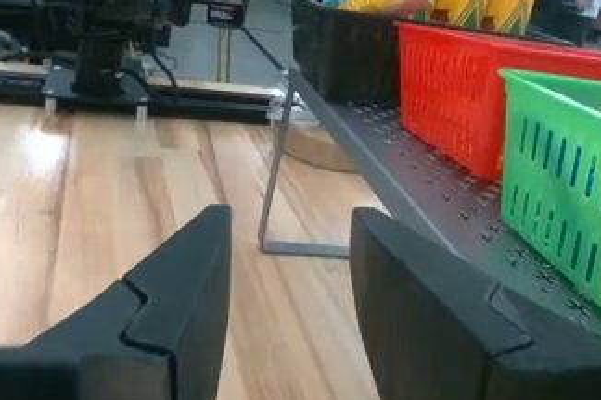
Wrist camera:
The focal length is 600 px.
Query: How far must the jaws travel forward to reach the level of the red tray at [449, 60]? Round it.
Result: 7 inches
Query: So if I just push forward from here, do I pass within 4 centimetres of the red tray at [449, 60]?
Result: no
